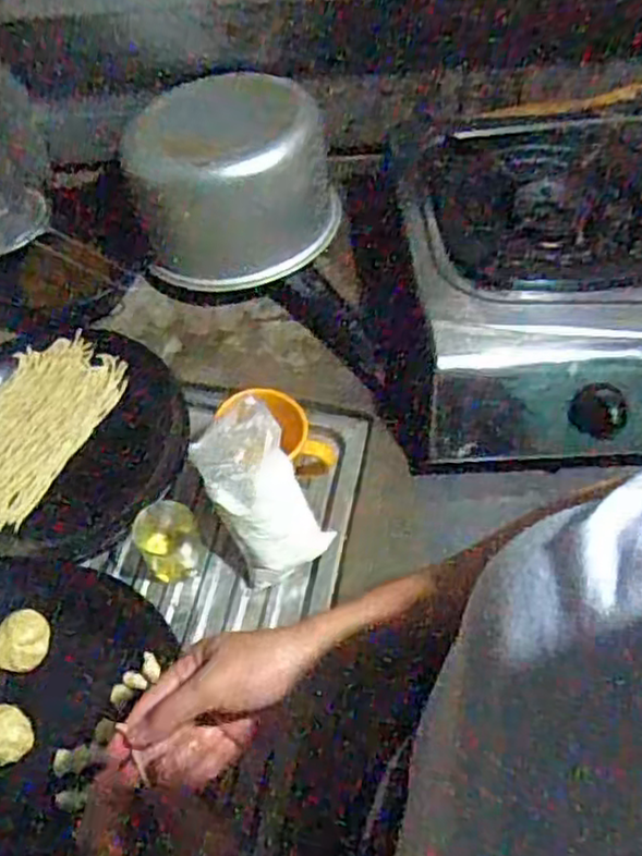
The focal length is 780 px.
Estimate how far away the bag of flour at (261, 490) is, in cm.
64.5
